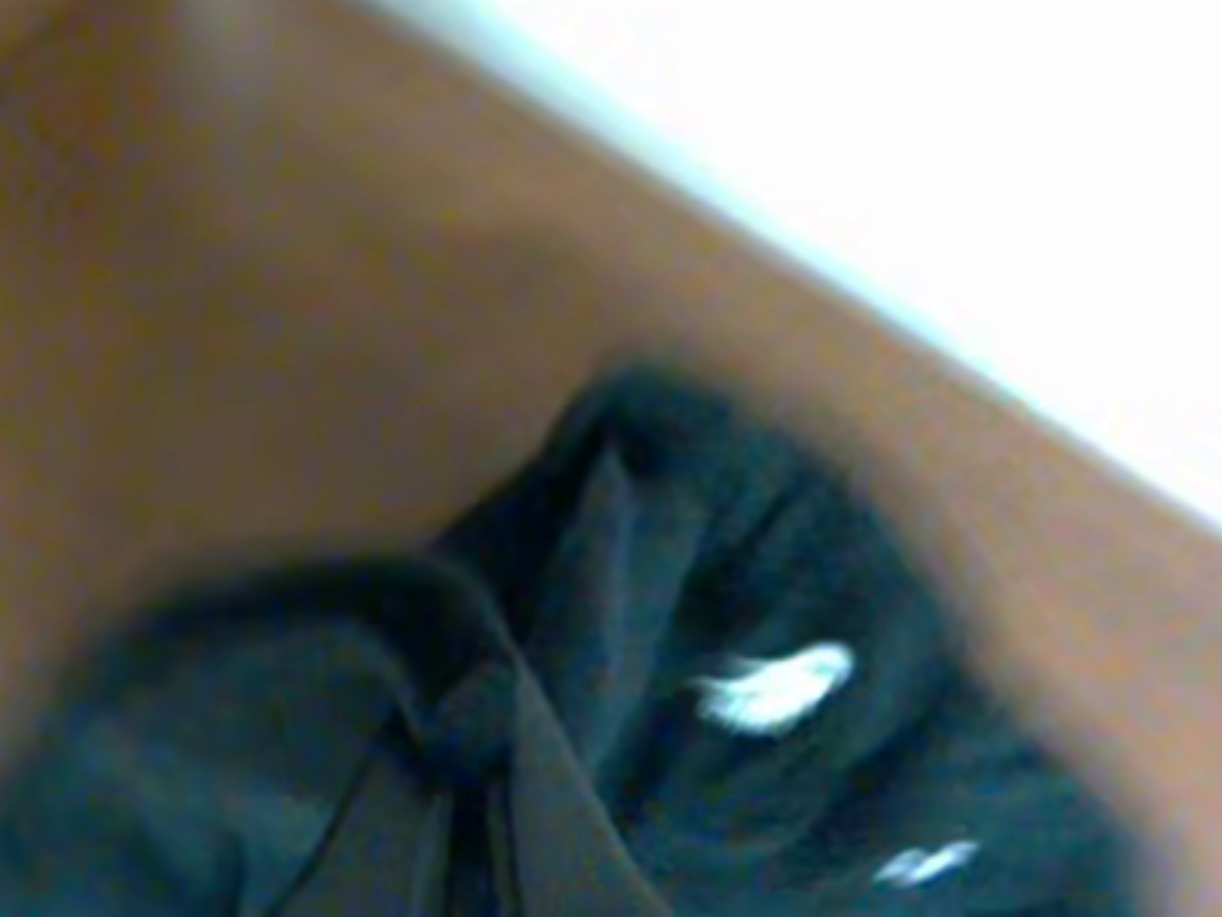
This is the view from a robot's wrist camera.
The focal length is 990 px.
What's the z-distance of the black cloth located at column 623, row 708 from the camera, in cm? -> 30.9
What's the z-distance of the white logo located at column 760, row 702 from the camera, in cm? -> 31.2
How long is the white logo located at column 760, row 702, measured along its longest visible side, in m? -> 0.048
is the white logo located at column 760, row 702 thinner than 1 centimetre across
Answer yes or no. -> No.
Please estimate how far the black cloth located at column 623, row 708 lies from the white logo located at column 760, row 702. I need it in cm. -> 4.4
